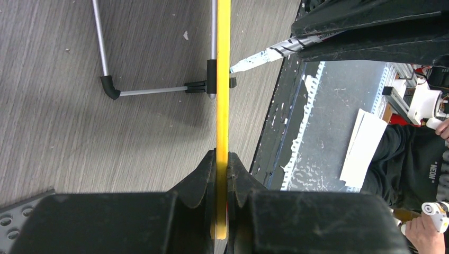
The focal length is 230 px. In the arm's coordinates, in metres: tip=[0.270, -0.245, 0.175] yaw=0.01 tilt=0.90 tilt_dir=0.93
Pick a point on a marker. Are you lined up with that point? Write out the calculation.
Marker: at (294, 44)
Going straight down, the gripper lands at: (141, 121)
Gap right in the picture ≈ 0.050 m
Gap up in the picture ≈ 0.072 m
Picture right, in the arm's axes = (cos(yaw), sin(yaw)) = (cos(0.01), sin(0.01)) = (1.000, 0.010)
Picture up, in the arm's axes = (-sin(yaw), cos(yaw)) = (-0.010, 1.000)
Move = gap right · picture right + gap up · picture up = 0.050 · (1.000, 0.010) + 0.072 · (-0.010, 1.000) = (0.049, 0.072) m
New position = tip + move = (0.270, -0.245) + (0.049, 0.072) = (0.319, -0.173) m
Length of the move = √(0.049² + 0.072²) = 0.087 m
Lined up (within 0.02 m)? 0.087 ≥ 0.02, so no
